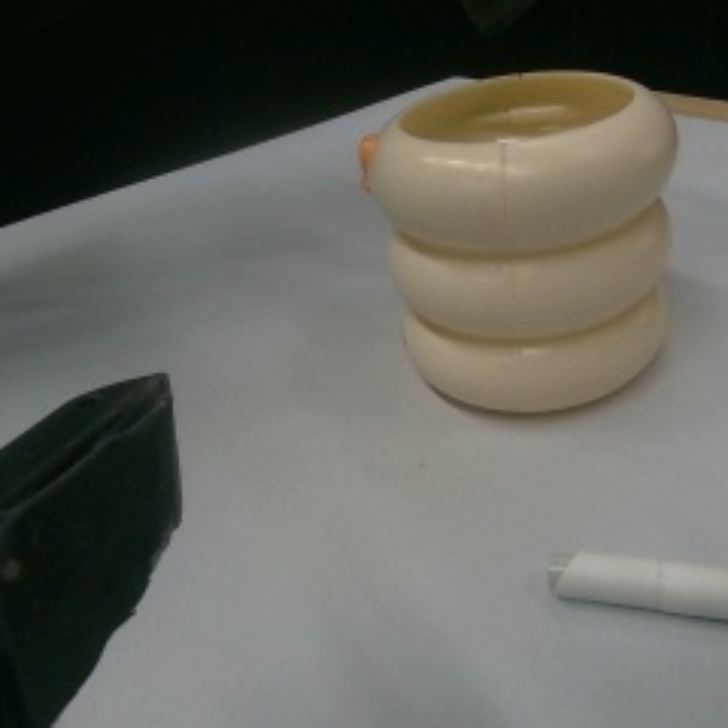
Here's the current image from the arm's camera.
Query: Judging by the image, how wide do you think the cream ribbed holder near (517, 171) is? Answer in a sentence.
Result: I'd put it at 0.093 m.
